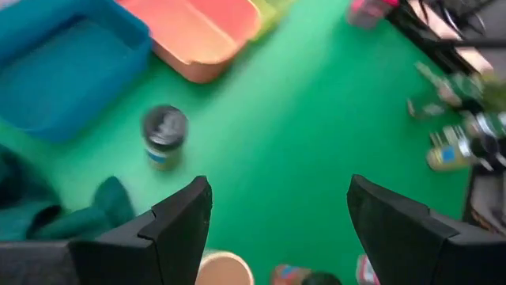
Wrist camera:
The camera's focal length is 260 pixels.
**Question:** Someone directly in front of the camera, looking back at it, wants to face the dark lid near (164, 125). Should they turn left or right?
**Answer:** right

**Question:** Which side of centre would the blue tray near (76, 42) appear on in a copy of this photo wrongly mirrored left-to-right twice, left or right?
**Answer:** left

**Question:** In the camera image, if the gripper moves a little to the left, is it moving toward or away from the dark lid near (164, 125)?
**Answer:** toward

